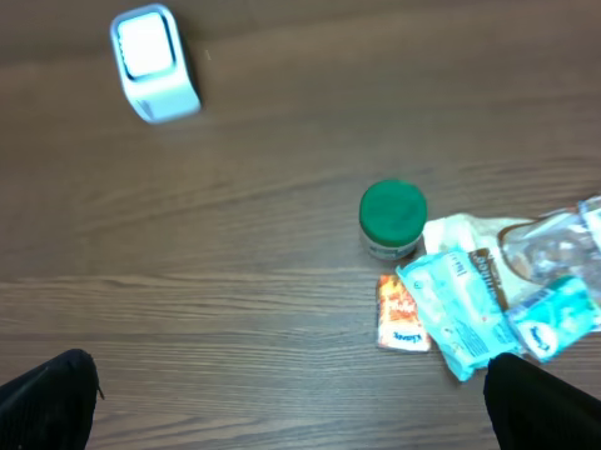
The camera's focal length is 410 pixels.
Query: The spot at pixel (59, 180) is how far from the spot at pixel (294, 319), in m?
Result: I get 0.399 m.
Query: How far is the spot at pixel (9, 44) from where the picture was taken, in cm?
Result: Approximately 64.9 cm.
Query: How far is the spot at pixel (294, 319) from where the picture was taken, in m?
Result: The depth is 0.460 m.
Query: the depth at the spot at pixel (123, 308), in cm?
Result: Roughly 50.0 cm.
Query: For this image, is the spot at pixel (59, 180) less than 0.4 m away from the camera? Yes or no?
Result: No
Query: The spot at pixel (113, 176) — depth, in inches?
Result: 22.1 in or so.
